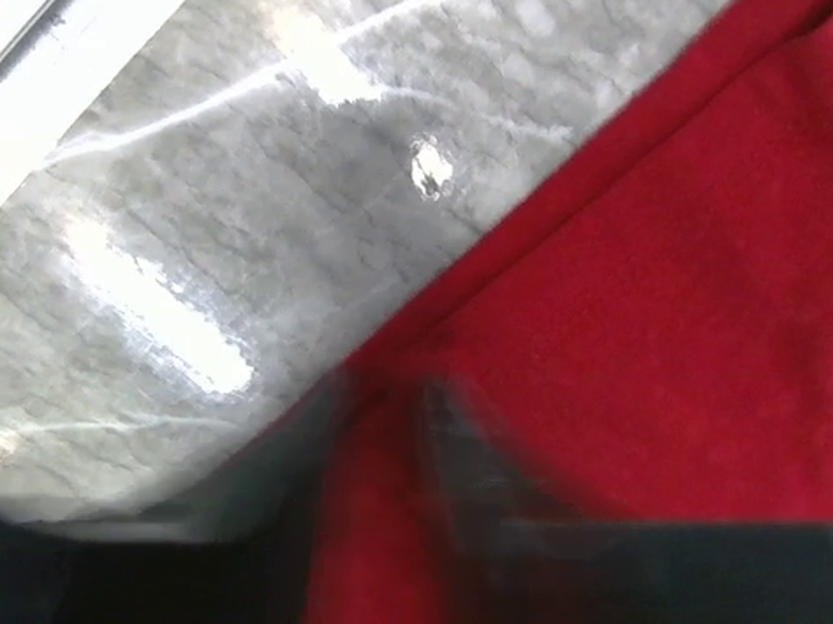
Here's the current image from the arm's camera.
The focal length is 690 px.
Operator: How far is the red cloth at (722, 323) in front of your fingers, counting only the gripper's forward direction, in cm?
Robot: Still 2.4 cm.
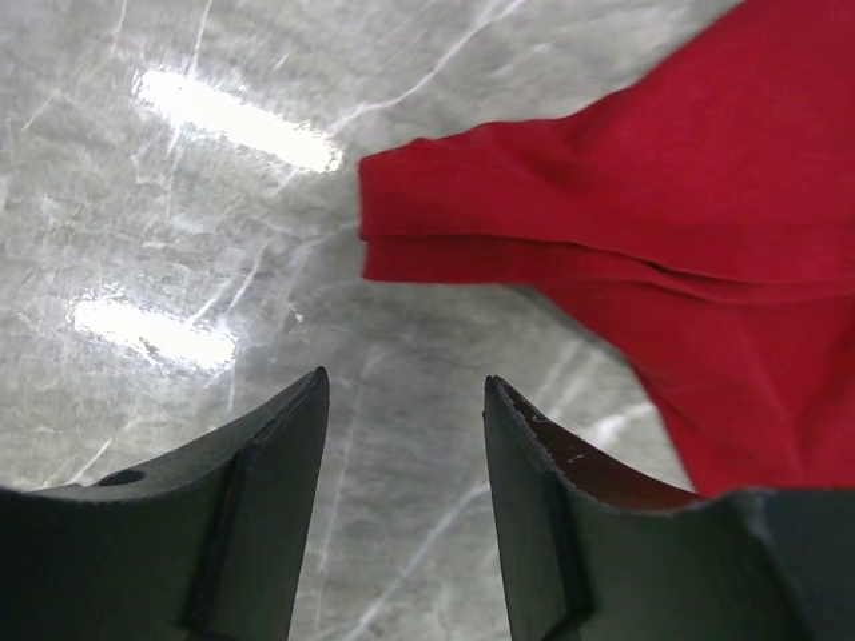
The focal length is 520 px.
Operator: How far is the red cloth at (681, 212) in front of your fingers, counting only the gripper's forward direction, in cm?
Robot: Still 8.2 cm.
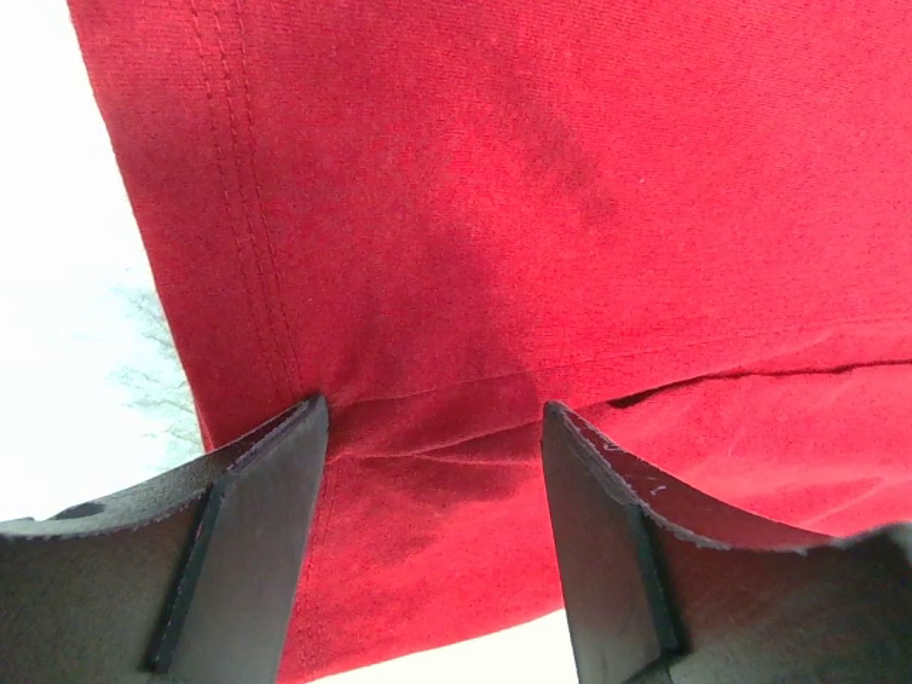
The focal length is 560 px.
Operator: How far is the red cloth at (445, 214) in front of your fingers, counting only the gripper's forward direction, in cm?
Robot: Still 2.9 cm.
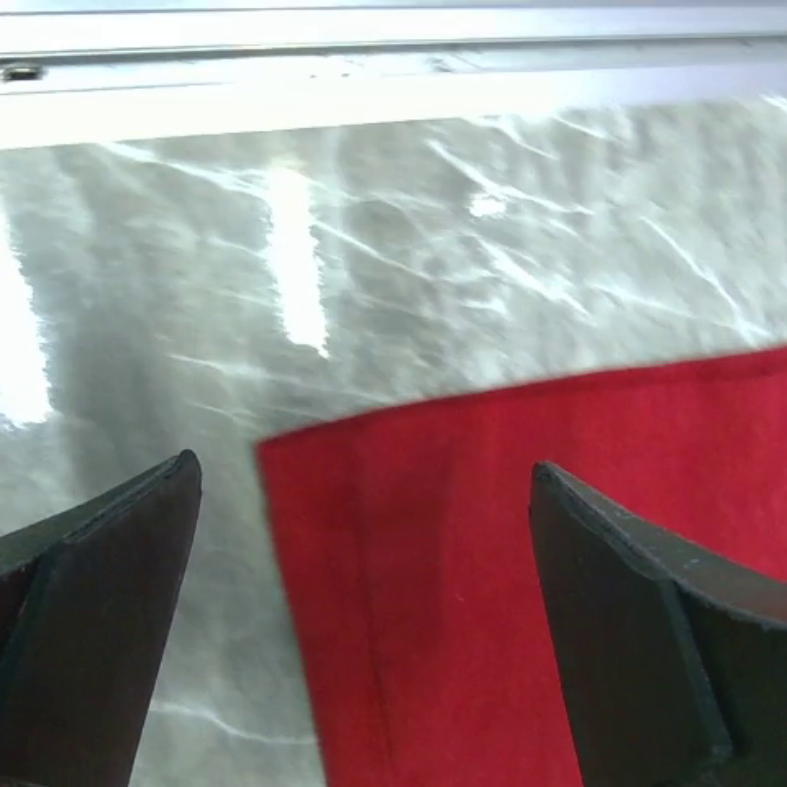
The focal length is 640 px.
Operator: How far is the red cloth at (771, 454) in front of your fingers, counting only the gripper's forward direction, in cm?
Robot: Still 4.9 cm.
